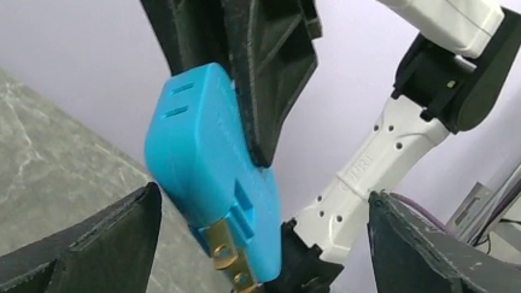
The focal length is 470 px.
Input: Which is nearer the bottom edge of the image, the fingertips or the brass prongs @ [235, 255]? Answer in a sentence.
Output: The brass prongs @ [235, 255] is closer to the bottom edge than the fingertips.
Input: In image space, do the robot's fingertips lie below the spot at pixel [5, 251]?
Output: No.
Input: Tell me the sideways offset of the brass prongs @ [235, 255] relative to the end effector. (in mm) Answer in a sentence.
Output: Taken left-right from the claw, the brass prongs @ [235, 255] are located 7 millimetres left.
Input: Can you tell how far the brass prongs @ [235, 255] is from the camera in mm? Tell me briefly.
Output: The depth at the brass prongs @ [235, 255] is 136 millimetres.
